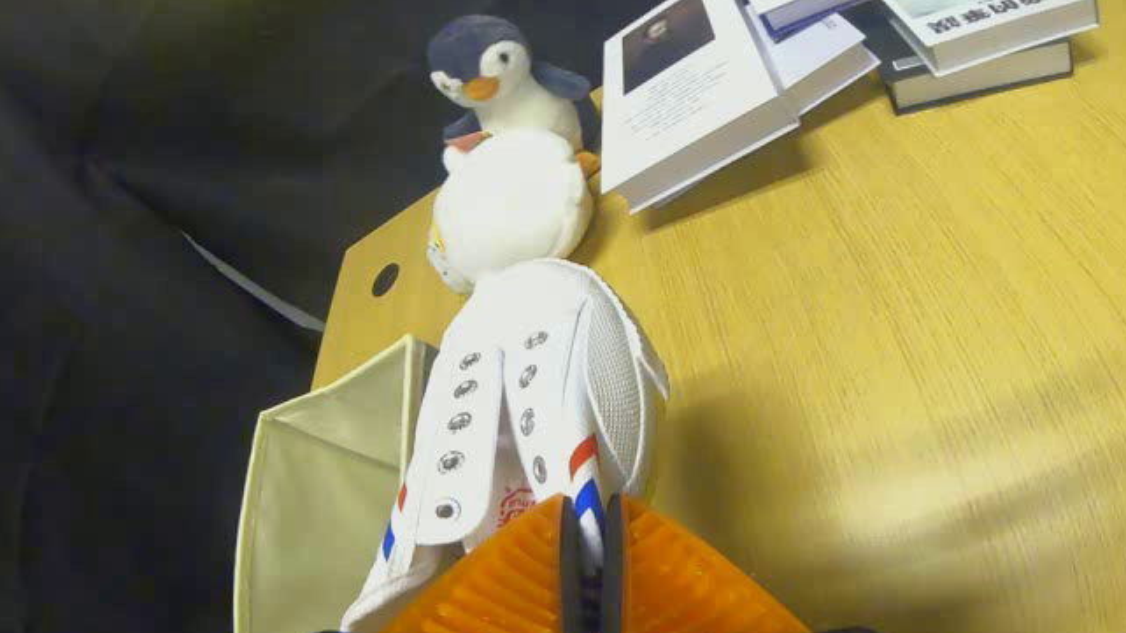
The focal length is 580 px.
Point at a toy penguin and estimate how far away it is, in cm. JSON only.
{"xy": [493, 79], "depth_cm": 51.7}
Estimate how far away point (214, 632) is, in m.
0.619
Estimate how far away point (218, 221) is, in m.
0.907
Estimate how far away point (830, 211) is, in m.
0.400
